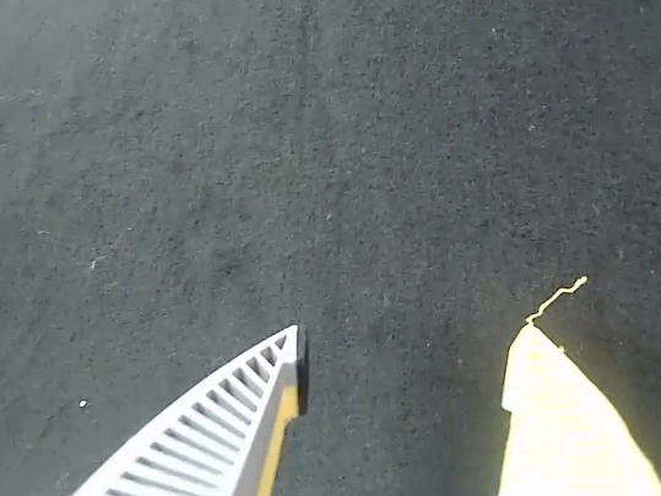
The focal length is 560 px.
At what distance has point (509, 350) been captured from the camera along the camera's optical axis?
16.2 centimetres

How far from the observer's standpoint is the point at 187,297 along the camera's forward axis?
19.9 cm

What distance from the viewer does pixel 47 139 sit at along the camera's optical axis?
0.249 meters

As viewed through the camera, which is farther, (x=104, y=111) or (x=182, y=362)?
(x=104, y=111)

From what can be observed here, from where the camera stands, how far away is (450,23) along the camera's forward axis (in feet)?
0.696

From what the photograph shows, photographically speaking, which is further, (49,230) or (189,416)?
(49,230)

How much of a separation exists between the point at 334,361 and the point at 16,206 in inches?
6.20

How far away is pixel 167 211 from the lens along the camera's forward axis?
0.707 feet

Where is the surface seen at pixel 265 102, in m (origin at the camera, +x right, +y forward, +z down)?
(-0.026, 0.223, -0.058)

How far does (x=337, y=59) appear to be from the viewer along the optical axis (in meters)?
0.221

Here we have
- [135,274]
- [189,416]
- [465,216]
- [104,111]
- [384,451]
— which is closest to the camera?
[189,416]

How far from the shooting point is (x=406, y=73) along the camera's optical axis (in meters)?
0.209

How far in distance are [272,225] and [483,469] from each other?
0.343 feet

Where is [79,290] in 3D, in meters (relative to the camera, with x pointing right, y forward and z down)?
(-0.095, 0.212, 0.016)

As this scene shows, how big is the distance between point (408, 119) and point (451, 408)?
101 mm

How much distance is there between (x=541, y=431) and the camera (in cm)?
9.6

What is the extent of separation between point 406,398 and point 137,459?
93 millimetres

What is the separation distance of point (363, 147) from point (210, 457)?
0.447 ft

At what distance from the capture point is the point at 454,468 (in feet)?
0.505

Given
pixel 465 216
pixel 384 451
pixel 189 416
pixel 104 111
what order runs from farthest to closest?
1. pixel 104 111
2. pixel 465 216
3. pixel 384 451
4. pixel 189 416

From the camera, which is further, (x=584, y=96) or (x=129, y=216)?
(x=129, y=216)

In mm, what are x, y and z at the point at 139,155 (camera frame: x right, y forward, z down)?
(-79, 230, -38)

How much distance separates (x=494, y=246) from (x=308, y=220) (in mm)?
64
